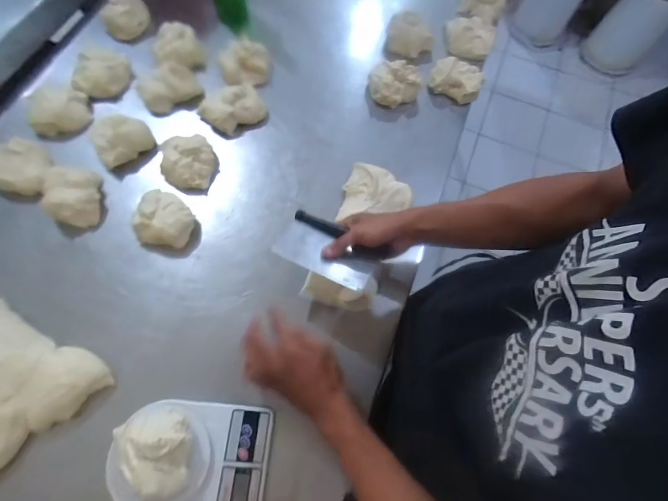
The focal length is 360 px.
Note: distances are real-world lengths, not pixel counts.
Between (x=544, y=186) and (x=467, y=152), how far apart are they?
63.44 inches

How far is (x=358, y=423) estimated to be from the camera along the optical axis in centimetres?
44.3

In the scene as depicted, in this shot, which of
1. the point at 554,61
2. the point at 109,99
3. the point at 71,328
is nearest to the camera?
the point at 71,328

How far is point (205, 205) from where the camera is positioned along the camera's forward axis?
2.207ft

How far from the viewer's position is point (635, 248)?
0.243m

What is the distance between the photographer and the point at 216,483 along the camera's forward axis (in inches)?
19.74

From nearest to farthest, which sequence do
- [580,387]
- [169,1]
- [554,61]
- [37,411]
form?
[580,387] → [37,411] → [169,1] → [554,61]

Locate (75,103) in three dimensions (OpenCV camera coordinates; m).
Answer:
(-0.508, -0.288, 0.712)

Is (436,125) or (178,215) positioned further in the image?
(436,125)

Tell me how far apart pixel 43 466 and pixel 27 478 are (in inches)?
0.87

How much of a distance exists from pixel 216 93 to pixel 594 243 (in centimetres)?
73.9

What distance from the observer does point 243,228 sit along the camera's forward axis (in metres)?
0.667

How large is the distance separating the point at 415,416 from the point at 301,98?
2.177ft

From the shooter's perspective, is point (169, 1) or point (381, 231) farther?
point (169, 1)

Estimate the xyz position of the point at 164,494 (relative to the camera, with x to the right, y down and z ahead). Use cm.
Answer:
(-21.0, 30.2, 44.9)

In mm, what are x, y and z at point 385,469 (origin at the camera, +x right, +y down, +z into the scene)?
(57, 241, 400)

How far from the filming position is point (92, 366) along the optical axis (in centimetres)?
54.7

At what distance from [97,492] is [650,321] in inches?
25.75

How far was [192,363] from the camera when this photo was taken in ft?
1.890

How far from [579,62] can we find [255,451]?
254.8cm

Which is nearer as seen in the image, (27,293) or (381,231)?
(381,231)

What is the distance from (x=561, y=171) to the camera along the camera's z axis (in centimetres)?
215.0

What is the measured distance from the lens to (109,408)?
542 mm
